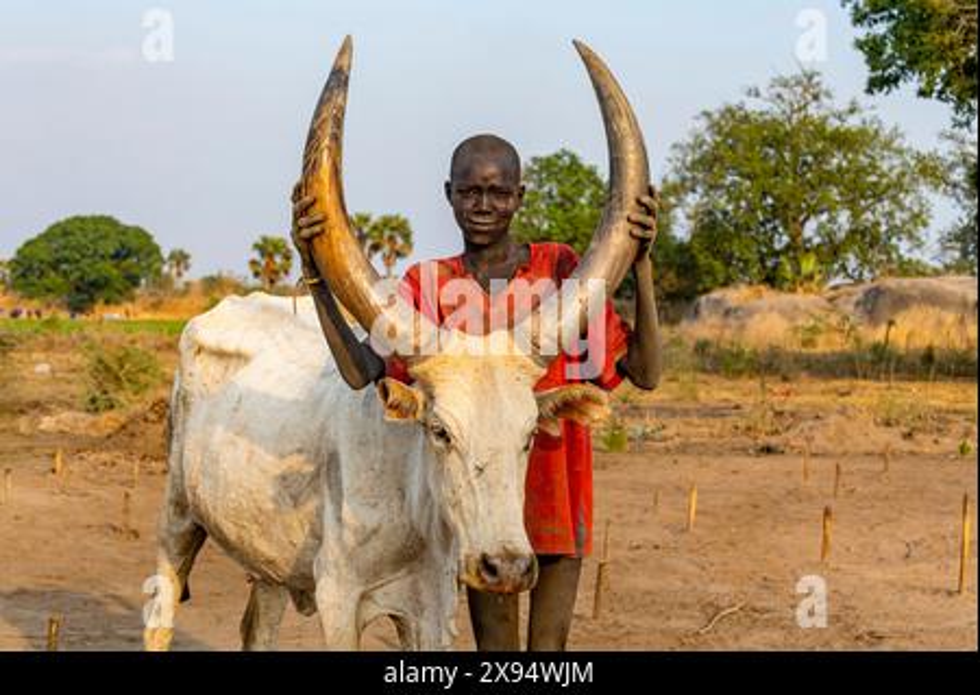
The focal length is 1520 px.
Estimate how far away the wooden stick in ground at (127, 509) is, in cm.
970.7
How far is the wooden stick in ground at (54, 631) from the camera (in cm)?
590.2
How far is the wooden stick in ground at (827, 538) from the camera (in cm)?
904.3
